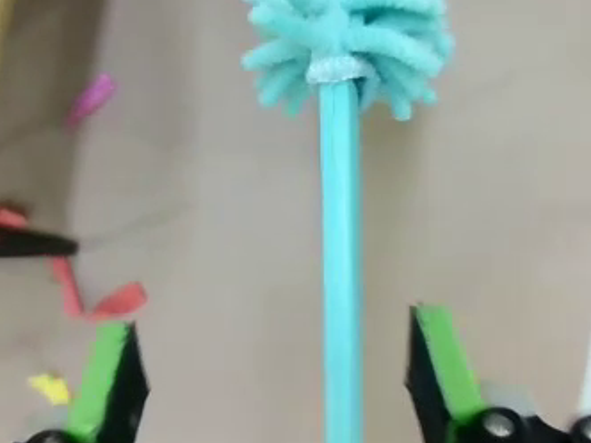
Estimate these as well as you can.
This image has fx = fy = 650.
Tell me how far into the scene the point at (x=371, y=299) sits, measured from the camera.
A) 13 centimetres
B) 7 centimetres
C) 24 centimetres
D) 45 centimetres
D)
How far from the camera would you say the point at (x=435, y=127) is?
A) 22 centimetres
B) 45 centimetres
B)
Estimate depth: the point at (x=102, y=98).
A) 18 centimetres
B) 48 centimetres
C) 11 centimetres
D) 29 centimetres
B)
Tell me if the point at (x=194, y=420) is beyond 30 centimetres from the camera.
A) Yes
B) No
A)
